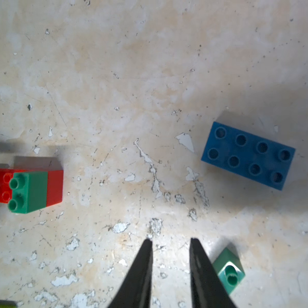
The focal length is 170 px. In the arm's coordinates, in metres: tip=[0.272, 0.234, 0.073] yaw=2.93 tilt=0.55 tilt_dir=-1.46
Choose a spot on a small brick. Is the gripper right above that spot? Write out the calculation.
Small brick: pixel (29, 192)
Spot straight below the gripper: (180, 213)
Offset right in the picture ~ -0.121 m
Offset up in the picture ~ 0.020 m
Picture right, in the arm's axes = (cos(yaw), sin(yaw)) = (cos(2.93), sin(2.93)) = (-0.978, 0.210)
Picture up, in the arm's axes = (-sin(yaw), cos(yaw)) = (-0.210, -0.978)
Move = offset right * picture right + offset up * picture up = -0.121 * (-0.978, 0.210) + 0.020 * (-0.210, -0.978) = (0.114, -0.045) m
Target = tip + move = (0.272, 0.234) + (0.114, -0.045) = (0.386, 0.189) m
Distance to move = sqrt(0.114**2 + (-0.045)**2) = 0.123 m
Lined up (within 0.02 m)? 0.123 >= 0.02, so no
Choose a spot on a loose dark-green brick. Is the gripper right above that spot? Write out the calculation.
Loose dark-green brick: pixel (229, 269)
Spot straight below the gripper: (180, 213)
Offset right in the picture ~ 0.040 m
Offset up in the picture ~ -0.033 m
Picture right, in the arm's axes = (cos(yaw), sin(yaw)) = (cos(2.93), sin(2.93)) = (-0.978, 0.210)
Picture up, in the arm's axes = (-sin(yaw), cos(yaw)) = (-0.210, -0.978)
Move = offset right * picture right + offset up * picture up = 0.040 * (-0.978, 0.210) + (-0.033) * (-0.210, -0.978) = (-0.032, 0.041) m
Target = tip + move = (0.272, 0.234) + (-0.032, 0.041) = (0.240, 0.275) m
Distance to move = sqrt((-0.032)**2 + 0.041**2) = 0.052 m
Lined up (within 0.02 m)? 0.052 >= 0.02, so no
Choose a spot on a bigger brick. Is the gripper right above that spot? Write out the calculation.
Bigger brick: pixel (55, 186)
Spot straight below the gripper: (180, 213)
Offset right in the picture ~ -0.121 m
Offset up in the picture ~ 0.021 m
Picture right, in the arm's axes = (cos(yaw), sin(yaw)) = (cos(2.93), sin(2.93)) = (-0.978, 0.210)
Picture up, in the arm's axes = (-sin(yaw), cos(yaw)) = (-0.210, -0.978)
Move = offset right * picture right + offset up * picture up = -0.121 * (-0.978, 0.210) + 0.021 * (-0.210, -0.978) = (0.114, -0.046) m
Target = tip + move = (0.272, 0.234) + (0.114, -0.046) = (0.386, 0.188) m
Distance to move = sqrt(0.114**2 + (-0.046)**2) = 0.123 m
Lined up (within 0.02 m)? 0.123 >= 0.02, so no
